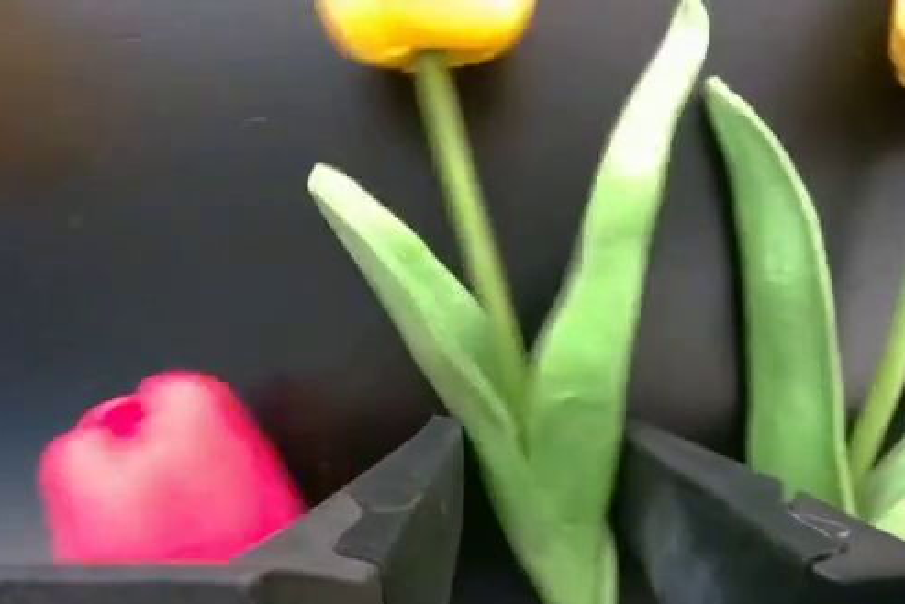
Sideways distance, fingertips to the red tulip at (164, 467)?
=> It's 5.7 centimeters to the left.
